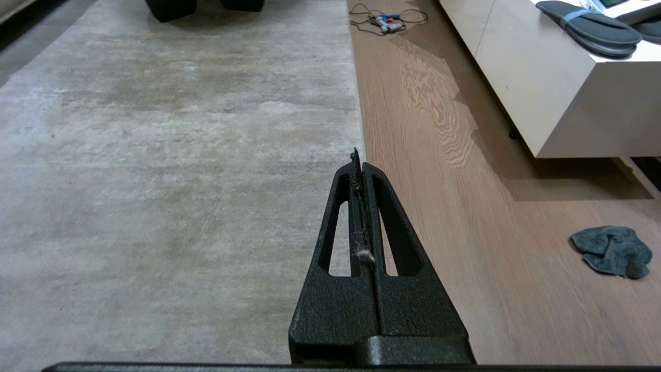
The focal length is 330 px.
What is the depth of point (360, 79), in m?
1.388
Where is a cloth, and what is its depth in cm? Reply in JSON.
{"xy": [611, 252], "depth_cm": 81.9}
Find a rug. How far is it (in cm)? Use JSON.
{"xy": [155, 170], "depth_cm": 103.3}
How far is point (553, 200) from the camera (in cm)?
97.7
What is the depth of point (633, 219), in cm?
93.4
